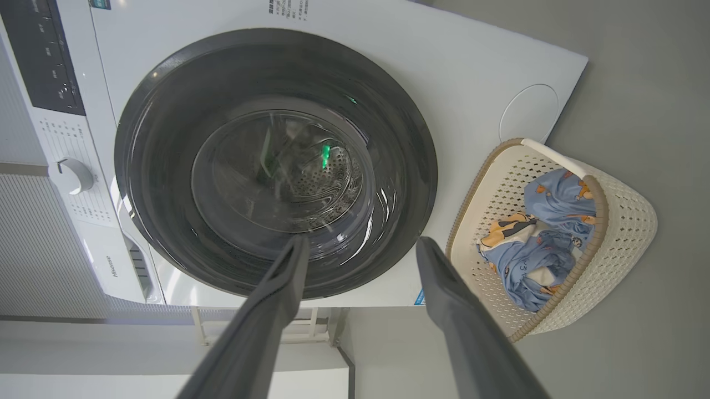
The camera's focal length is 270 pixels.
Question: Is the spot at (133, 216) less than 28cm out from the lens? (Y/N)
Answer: N

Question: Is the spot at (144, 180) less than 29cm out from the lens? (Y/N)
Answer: N

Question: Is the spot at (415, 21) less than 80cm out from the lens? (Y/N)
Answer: Y

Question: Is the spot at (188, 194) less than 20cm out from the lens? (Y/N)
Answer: N

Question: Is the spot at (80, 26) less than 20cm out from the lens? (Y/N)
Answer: N

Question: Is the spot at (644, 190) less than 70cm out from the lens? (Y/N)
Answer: Y

